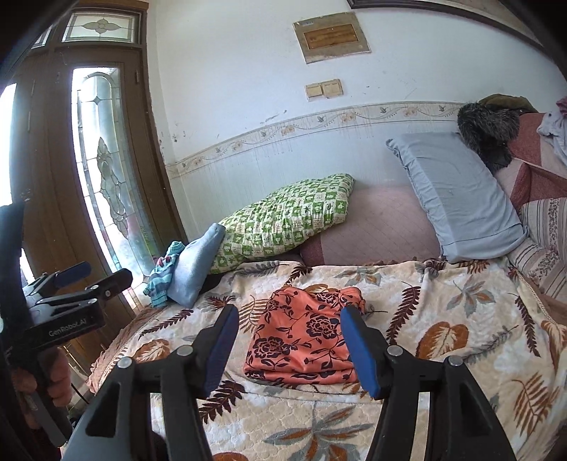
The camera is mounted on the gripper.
1. The surface at (220, 245) or the surface at (264, 154), farther from camera?
The surface at (264, 154)
2. Is the surface at (115, 259) more distant from the camera than 0.5 meters?
Yep
3. How far does the camera sit from the surface at (210, 409) in meters?
About 0.322 meters
4. Compute the depth of the surface at (295, 204) in camera coordinates. [meters]
About 0.775 meters
